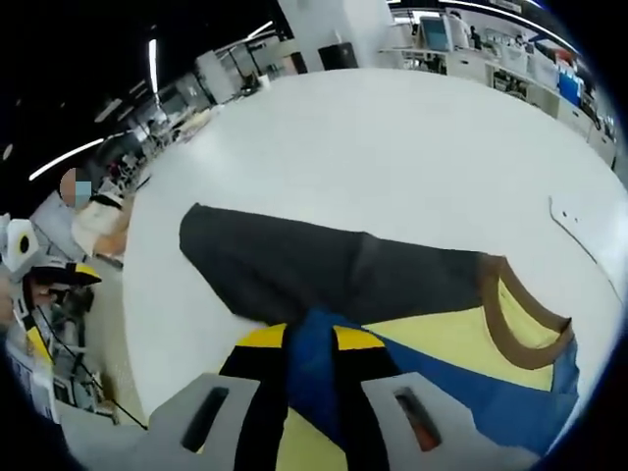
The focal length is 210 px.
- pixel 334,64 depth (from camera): 1745 millimeters
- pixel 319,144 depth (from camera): 344 millimeters
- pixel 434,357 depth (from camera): 117 millimeters
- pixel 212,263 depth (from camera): 250 millimeters
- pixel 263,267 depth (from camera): 219 millimeters
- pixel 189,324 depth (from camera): 207 millimeters
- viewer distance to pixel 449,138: 256 millimeters
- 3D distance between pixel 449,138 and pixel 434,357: 317 millimeters
